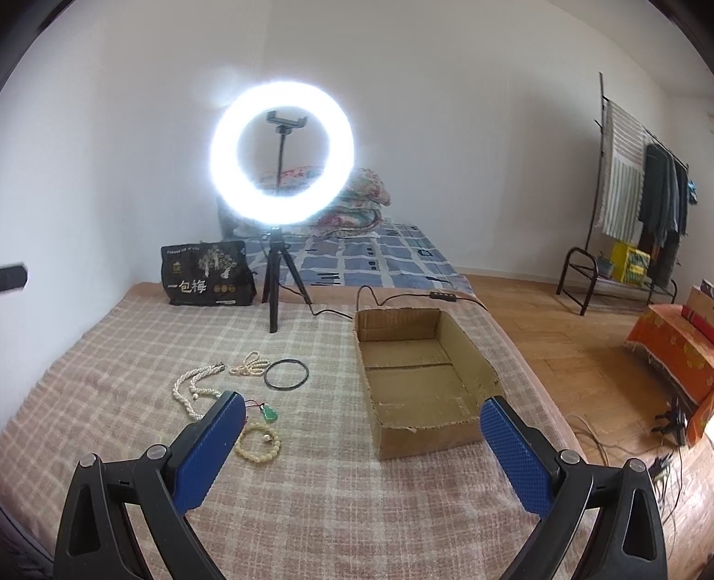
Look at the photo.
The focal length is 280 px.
1. what is distance of the spot at pixel [176, 124] to the camera
72.2 cm
2. is the spot at pixel [393, 316] further away than 100 cm from cam
no
3. What is the depth value of the spot at pixel [330, 265]?
95.4 cm
4. Verify: the spot at pixel [330, 371] has smaller depth from the camera than the spot at pixel [478, 390].
no
5. Estimate the distance between the camera and the spot at pixel [189, 254].
58.3 cm
6. The spot at pixel [416, 391] is how far from the camera?
39.4 cm
7. Estimate the real-world distance between the spot at pixel [176, 124] and the spot at pixel [393, 316].
97.3 cm
